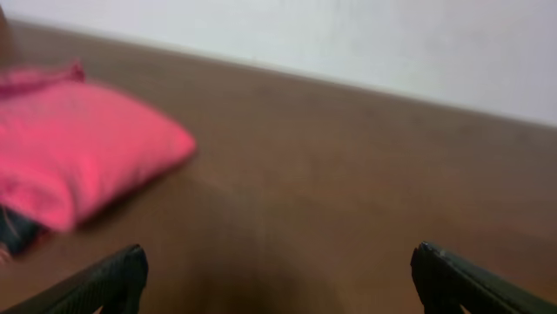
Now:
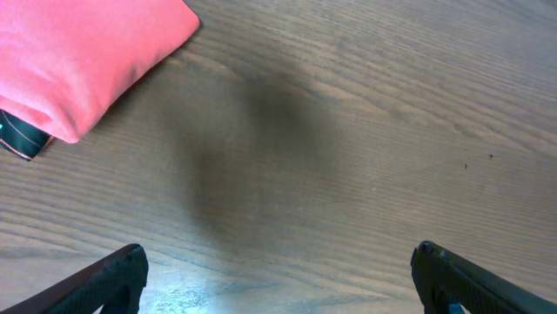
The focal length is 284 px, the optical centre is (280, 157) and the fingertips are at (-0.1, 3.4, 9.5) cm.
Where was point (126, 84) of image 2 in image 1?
[129, 184]
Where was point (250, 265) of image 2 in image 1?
out of view
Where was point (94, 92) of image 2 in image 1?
[101, 180]
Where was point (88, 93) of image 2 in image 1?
[96, 180]
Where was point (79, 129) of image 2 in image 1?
[79, 210]
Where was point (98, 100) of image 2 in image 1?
[103, 187]
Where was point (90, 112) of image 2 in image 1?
[94, 195]
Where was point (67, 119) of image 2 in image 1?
[72, 199]
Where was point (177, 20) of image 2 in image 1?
[179, 140]
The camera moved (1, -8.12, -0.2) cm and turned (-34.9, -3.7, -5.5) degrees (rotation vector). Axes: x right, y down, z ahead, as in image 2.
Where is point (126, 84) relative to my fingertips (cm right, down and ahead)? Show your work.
Same point in image 1: (129, 184)
Lens distortion: small
Corrected for the turn = (129, 184) rotated by (34.9, 3.7, 5.5) degrees = (138, -18)
Parallax in y = -18 - 84 = -102 px
Pixels from centre = -18 - 157 = -175 px
Depth = (focal length * move down - pixels from centre * move ahead) / parallax = (284 * (-8.12) - (-175) * (-0.2)) / (-102) = (-2306.08 - 35) / (-102) = -2341.08 / (-102) = 23.0 cm
Right of the camera = (x - centre x) * depth / focal length = (126 - 280) * 23.0 / 284 = -12.5 cm
Down from the camera = (y - centre y) * depth / focal length = (84 - 157) * 23.0 / 284 = -5.9 cm
Offset = (right, down, depth) - fingertips = (-12.5, -5.9, 23.0) - (-0.1, 3.4, 9.5) = (-12.4, -9.3, 13.5) cm
Is that point where the fingertips would close? no
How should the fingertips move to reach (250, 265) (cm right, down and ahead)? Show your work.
Same point in image 1: out of view, so can't triangulate
Depth: about 24.4 cm
Right of the camera = (x - centre x) * depth / focal length = (250 - 280) * 24.4 / 284 = -2.6 cm
Down from the camera = (y - centre y) * depth / focal length = (265 - 157) * 24.4 / 284 = 9.3 cm
Offset = (right, down, depth) - fingertips = (-2.6, 9.3, 24.4) - (-0.1, 3.4, 9.5) = (-2.5, 5.9, 14.9) cm
Is that point where the fingertips would close? no
